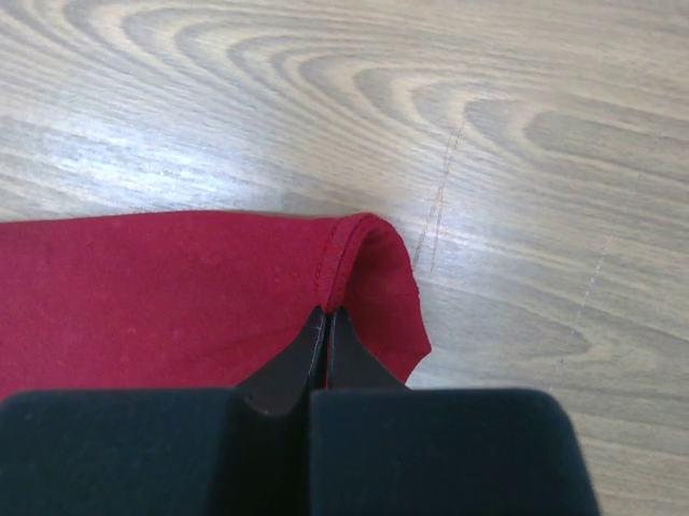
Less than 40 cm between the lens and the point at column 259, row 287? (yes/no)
Yes.
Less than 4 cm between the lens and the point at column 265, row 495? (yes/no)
No.
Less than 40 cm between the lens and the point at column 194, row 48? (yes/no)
Yes.
